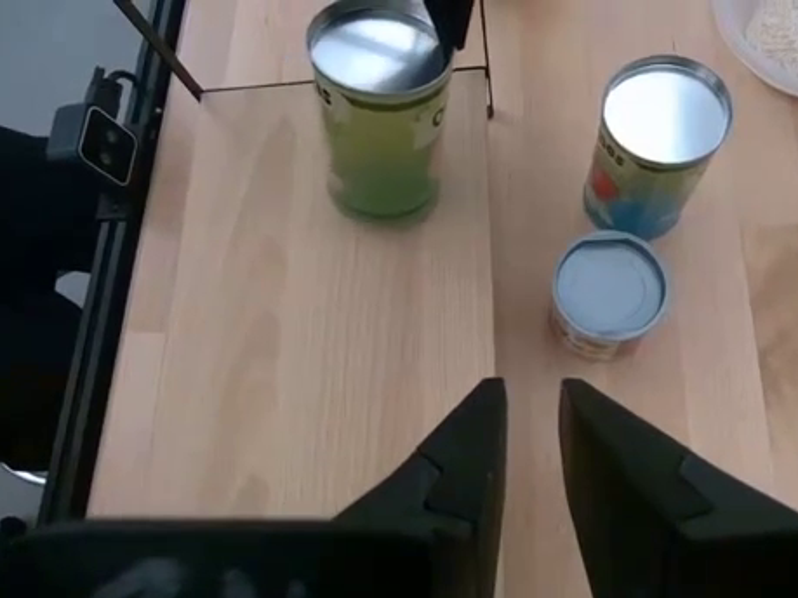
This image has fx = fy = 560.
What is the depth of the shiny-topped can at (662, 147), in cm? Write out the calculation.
Actual span ≈ 5.7 cm
Endpoints: (600, 131), (708, 159)
Span in pixels = √((708 - 600)² + (159 - 131)²) = 112 px
Distance = focal length × actual span / span in pixels = 560 × 5.7 / 112 = 28.5 cm
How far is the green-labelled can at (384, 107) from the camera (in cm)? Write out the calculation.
Actual span ≈ 5.9 cm
Endpoints: (323, 117), (445, 98)
Span in pixels = √((445 - 323)² + (117 - 98)²) = 123 px
Distance = focal length × actual span / span in pixels = 560 × 5.9 / 123 = 26.9 cm
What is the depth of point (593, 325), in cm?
30.4
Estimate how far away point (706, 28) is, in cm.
42.1
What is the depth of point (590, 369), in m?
0.351
